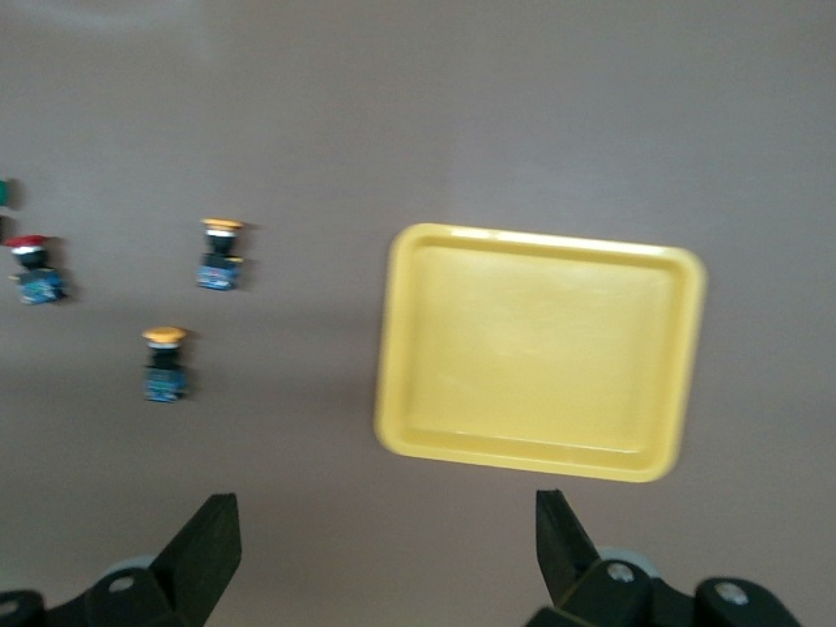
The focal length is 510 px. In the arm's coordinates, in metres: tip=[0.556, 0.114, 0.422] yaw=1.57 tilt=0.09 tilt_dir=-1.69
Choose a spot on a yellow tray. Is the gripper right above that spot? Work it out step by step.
Yellow tray: at (538, 352)
Spot straight below the gripper: (442, 328)
Gap right in the image ≈ 0.110 m
Gap up in the image ≈ -0.027 m
Image right, in the arm's axes = (cos(yaw), sin(yaw)) = (cos(1.57), sin(1.57)) = (0.001, 1.000)
Image up, in the arm's axes = (-sin(yaw), cos(yaw)) = (-1.000, 0.001)
Move = gap right × image right + gap up × image up = 0.110 × (0.001, 1.000) + (-0.027) × (-1.000, 0.001) = (0.027, 0.110) m
Goal = tip + move = (0.556, 0.114) + (0.027, 0.110) = (0.583, 0.224) m
Distance to move = √(0.027² + 0.110²) = 0.113 m
Lined up (within 0.02 m)? 0.113 ≥ 0.02, so no
